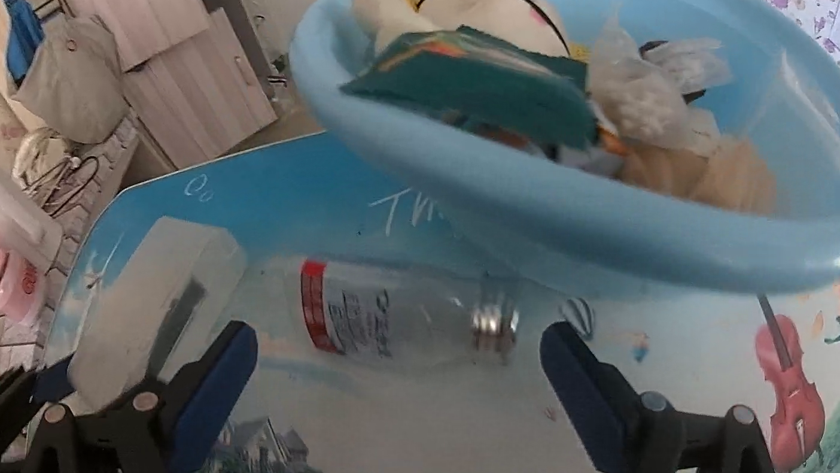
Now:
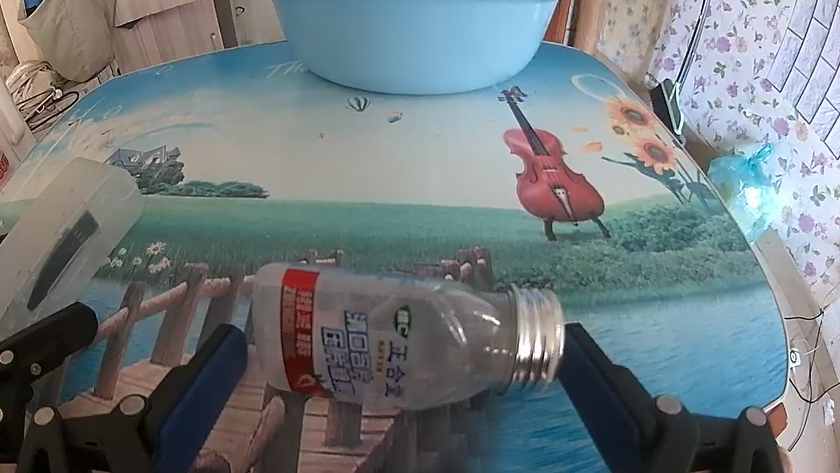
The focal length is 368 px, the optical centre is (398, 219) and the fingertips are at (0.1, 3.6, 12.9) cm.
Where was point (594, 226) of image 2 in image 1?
[816, 457]
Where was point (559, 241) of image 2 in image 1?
out of view
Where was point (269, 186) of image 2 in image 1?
out of view
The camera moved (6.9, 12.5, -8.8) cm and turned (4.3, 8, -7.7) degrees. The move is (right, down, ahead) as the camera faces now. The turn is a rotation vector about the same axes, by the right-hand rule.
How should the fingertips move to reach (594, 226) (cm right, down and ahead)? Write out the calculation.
In image 1: (816, 457)
Lens distortion: too large to triangulate
Depth ≈ 14.6 cm
Right of the camera ≈ 8.6 cm
Down from the camera ≈ 0.3 cm
Offset = (right, down, depth) − fingertips = (8.6, 0.3, 14.6) − (0.1, 3.6, 12.9) = (8.5, -3.3, 1.7) cm
Between the fingers? no
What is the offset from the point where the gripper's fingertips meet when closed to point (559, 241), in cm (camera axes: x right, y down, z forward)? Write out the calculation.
In image 1: out of view, so can't triangulate
Depth ≈ 14.1 cm
Right of the camera ≈ 6.6 cm
Down from the camera ≈ 0.9 cm
Offset = (right, down, depth) − fingertips = (6.6, 0.9, 14.1) − (0.1, 3.6, 12.9) = (6.5, -2.7, 1.2) cm
Between the fingers? no
